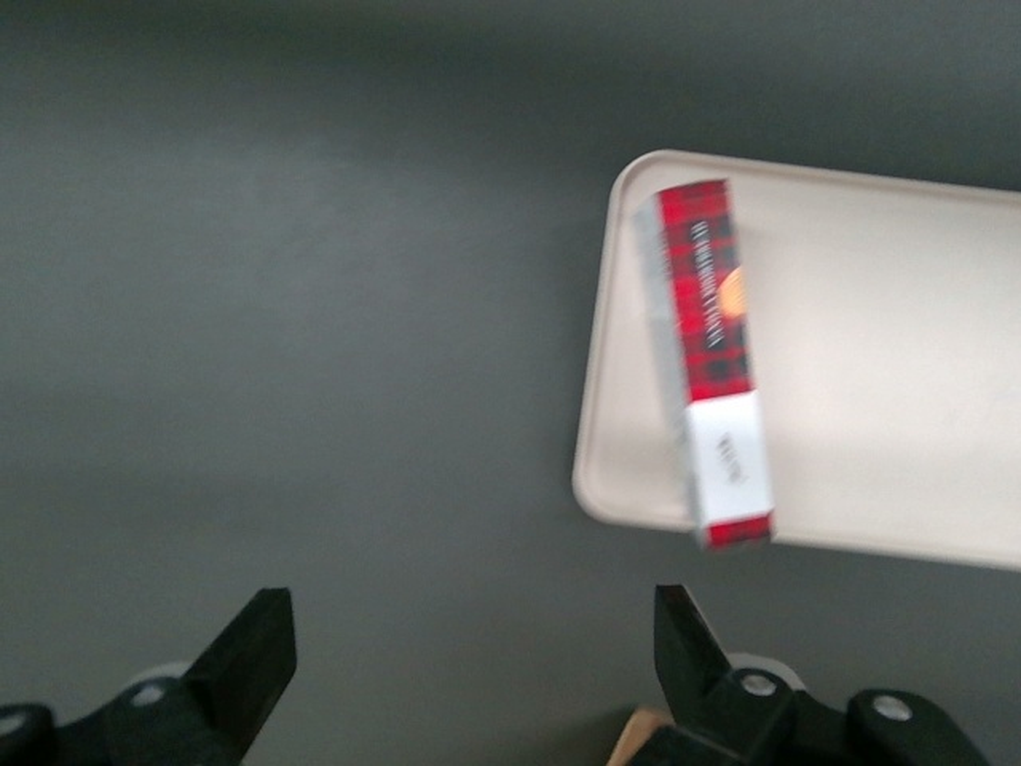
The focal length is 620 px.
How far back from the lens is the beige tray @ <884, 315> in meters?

0.444 metres

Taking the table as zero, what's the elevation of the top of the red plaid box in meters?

0.055 metres

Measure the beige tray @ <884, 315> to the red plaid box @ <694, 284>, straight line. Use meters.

0.161 metres

